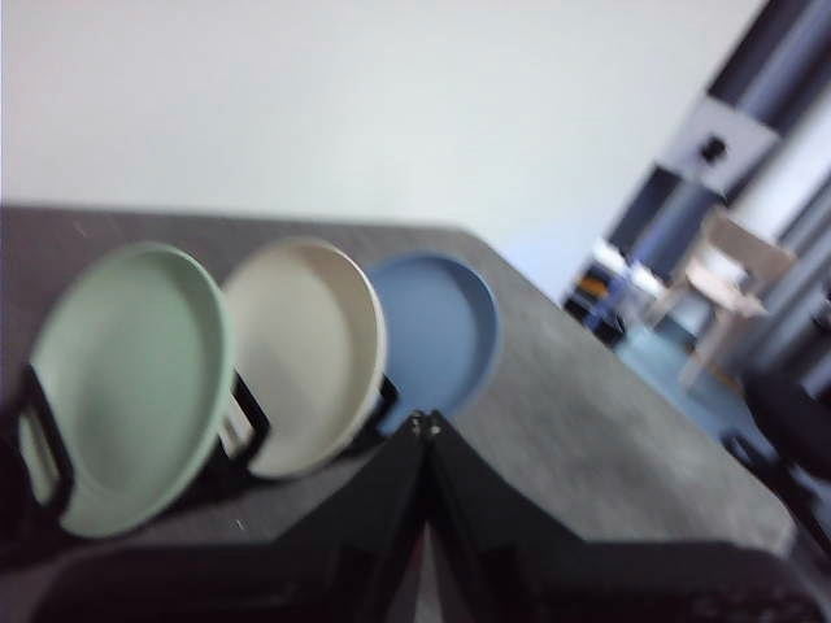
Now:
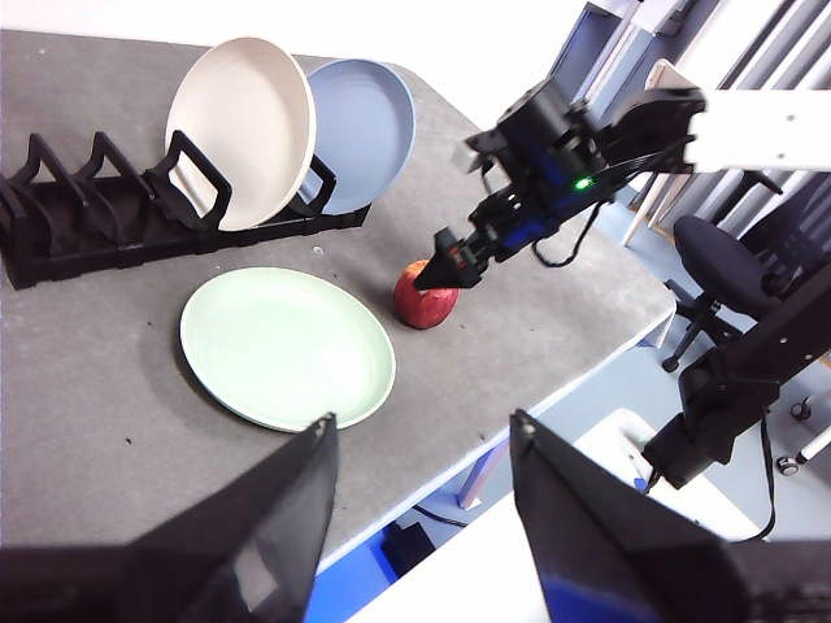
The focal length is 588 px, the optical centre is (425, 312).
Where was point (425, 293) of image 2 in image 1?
hidden
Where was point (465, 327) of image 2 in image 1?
hidden
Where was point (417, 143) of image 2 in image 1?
hidden
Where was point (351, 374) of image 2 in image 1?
out of view
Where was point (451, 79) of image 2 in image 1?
[512, 238]
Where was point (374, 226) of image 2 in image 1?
hidden
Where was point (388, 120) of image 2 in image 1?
[464, 324]
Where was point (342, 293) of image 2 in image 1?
hidden
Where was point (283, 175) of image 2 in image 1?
[339, 410]
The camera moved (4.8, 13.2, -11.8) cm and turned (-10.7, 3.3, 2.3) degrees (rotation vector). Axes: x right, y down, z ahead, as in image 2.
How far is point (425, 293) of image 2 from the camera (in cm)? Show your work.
Match in image 1: hidden, so can't triangulate
Depth ≈ 64.1 cm
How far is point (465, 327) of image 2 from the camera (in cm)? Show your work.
Match in image 1: hidden, so can't triangulate
Depth ≈ 71.8 cm
